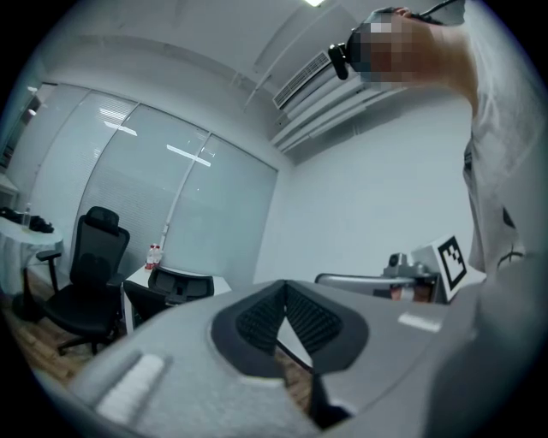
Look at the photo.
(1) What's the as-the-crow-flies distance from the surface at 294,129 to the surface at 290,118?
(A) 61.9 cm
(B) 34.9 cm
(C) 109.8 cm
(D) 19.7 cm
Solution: (D)
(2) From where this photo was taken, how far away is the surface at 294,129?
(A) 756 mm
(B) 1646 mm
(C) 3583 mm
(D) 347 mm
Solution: (B)
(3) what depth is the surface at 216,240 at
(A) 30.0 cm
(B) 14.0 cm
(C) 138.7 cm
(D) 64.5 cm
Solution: (C)
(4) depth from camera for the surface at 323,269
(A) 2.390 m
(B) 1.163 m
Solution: (B)
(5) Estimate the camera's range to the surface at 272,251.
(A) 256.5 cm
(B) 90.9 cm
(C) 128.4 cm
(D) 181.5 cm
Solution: (D)
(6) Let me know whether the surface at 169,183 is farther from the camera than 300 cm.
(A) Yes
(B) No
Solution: (B)
